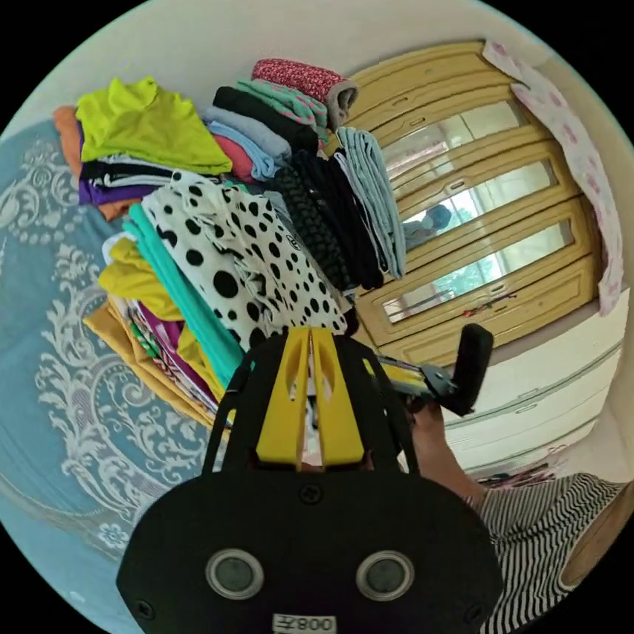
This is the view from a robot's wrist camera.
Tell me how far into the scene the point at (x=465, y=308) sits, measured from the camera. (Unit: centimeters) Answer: Maybe 119.7 cm.
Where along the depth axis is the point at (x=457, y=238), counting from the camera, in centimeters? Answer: Its depth is about 104.5 cm.
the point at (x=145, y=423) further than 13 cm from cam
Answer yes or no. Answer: Yes.
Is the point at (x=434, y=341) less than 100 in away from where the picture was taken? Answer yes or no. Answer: Yes.
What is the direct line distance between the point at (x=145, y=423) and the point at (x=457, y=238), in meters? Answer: They're about 1.525 m apart.
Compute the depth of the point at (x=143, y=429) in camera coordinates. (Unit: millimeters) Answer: Around 250 mm.
